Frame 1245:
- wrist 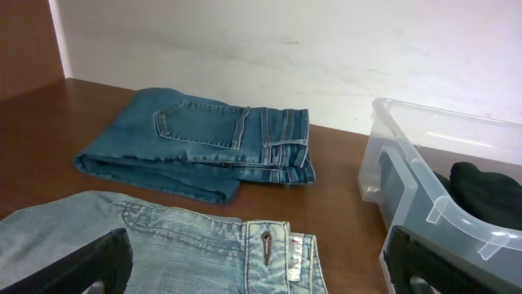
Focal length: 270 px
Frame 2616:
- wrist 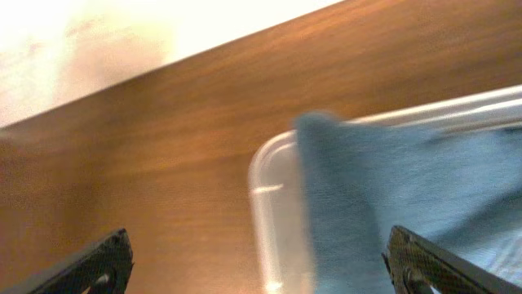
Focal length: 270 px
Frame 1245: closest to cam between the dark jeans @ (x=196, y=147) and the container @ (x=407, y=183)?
The container.
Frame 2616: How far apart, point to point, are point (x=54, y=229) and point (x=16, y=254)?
12.3 cm.
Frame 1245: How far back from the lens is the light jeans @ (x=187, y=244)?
25.1 cm.
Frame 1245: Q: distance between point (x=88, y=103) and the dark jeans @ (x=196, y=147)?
32.3 cm.
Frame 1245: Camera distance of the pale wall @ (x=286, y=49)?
55.2 cm.
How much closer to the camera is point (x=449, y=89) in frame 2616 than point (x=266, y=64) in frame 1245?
32.6 cm.
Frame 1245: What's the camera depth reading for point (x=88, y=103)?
54.6 cm.
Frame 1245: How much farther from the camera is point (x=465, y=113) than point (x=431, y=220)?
33.3 cm.
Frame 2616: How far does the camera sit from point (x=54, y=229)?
46.5 cm.
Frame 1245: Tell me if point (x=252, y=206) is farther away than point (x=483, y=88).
No.
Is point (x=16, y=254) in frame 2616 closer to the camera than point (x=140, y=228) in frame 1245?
No.
